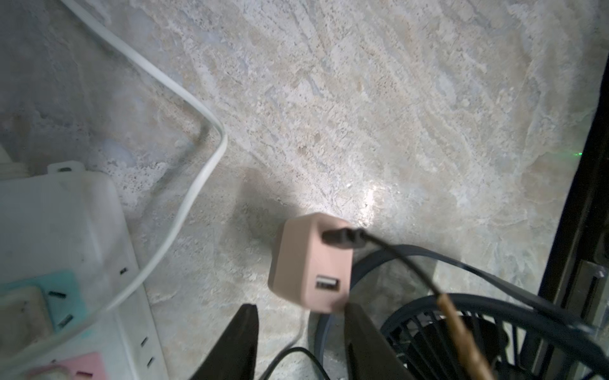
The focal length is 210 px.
Operator: Looking at this photo, what's the depth of the rounded matte pink adapter near 306,263? In millimetres, please. Just the number.
Robot: 95
Operator: Between the dark fan near 425,331 and point 362,285, how far is it? In millimetres, please. Just the number.
Robot: 50
Operator: For this photo, is the dark fan near 425,331 or point 543,119 closer to the camera?
Robot: dark fan near 425,331
